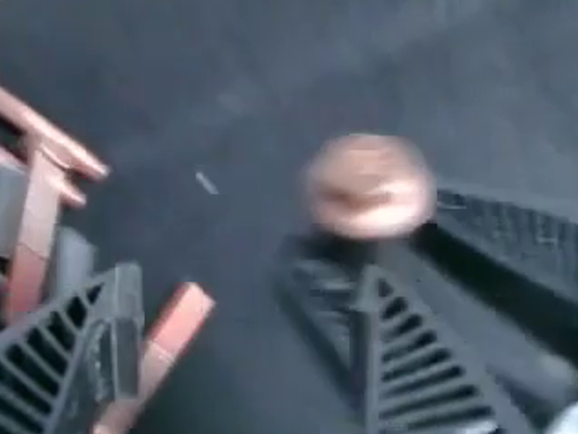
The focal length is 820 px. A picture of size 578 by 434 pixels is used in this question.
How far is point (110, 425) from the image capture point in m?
0.307

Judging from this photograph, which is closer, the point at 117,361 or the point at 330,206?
the point at 117,361

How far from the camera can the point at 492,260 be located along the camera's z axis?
179 millimetres

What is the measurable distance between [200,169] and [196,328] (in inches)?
2.66

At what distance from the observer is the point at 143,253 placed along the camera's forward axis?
13.06 inches

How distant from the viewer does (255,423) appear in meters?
0.319

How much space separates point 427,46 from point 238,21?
86mm

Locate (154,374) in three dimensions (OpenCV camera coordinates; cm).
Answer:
(-5.2, 6.1, 31.5)

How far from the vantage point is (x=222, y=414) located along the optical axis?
0.318 metres

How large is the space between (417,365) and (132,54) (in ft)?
0.914

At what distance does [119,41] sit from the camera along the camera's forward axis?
0.357m

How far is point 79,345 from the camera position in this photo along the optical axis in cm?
11.1

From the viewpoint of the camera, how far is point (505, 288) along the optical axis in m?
0.181

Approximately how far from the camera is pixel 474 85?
378 mm

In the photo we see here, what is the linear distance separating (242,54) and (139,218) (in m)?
0.088

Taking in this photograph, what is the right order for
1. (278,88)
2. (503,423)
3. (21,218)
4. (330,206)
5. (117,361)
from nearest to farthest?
(503,423)
(117,361)
(330,206)
(21,218)
(278,88)

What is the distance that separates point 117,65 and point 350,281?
0.216m

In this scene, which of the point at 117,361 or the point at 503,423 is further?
the point at 117,361

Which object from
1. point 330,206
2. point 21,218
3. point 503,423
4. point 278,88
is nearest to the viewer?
point 503,423

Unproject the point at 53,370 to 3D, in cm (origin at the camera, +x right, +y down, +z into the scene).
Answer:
(-3.1, 2.0, 10.6)

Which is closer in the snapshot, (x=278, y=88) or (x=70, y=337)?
(x=70, y=337)

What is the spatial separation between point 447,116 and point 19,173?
7.30 inches

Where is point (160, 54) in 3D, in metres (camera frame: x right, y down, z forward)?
(-0.057, -0.072, 0.358)
